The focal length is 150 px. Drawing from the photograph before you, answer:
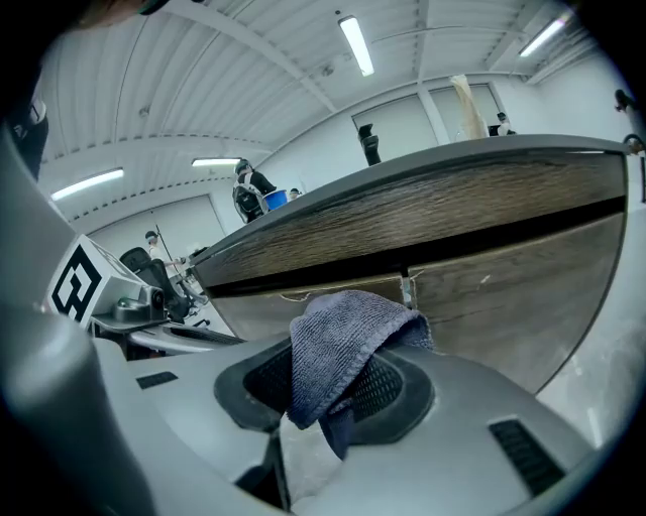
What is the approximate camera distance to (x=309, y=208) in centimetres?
12.9

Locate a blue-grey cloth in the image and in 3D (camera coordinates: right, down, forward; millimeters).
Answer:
(342,338), at (9, 40, 71)

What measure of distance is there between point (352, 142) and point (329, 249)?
3.734 meters

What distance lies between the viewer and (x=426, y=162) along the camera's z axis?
0.274 ft

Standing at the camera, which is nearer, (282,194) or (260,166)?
(282,194)

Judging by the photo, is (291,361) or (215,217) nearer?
(291,361)

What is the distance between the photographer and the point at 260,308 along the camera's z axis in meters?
0.225

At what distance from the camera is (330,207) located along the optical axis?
12.2 cm

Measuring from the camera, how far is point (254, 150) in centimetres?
293.7

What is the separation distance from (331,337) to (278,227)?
4.55 inches

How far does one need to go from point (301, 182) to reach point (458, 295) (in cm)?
401.9

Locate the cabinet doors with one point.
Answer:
[506, 277]

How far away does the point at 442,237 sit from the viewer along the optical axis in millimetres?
100

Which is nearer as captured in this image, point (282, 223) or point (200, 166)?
point (282, 223)

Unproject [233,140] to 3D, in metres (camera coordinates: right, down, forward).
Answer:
(-1.903, -2.442, 2.433)

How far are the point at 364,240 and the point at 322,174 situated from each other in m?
3.756

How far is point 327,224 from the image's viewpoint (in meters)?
0.130

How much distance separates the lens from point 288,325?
0.713 ft

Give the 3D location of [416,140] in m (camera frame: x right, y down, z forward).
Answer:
(1.890, -2.439, 2.432)
